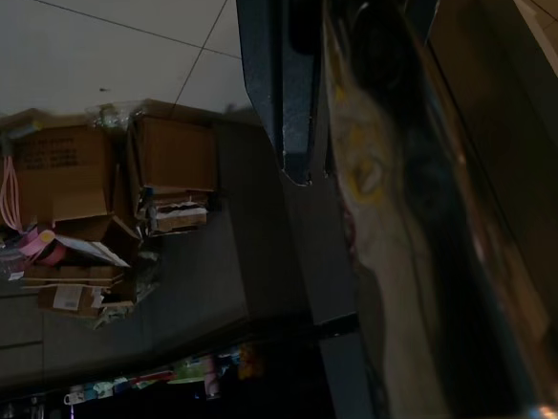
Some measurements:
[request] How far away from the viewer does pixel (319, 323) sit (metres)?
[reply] It's 0.87 m away.
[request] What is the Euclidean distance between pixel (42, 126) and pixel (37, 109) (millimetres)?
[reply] Looks like 55 mm.
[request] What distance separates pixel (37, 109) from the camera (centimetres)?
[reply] Close to 109 cm.
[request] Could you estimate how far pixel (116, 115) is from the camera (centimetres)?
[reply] Around 117 cm.
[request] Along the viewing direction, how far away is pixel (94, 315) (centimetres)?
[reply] That's 127 cm.
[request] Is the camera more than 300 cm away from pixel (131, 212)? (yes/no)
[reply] no
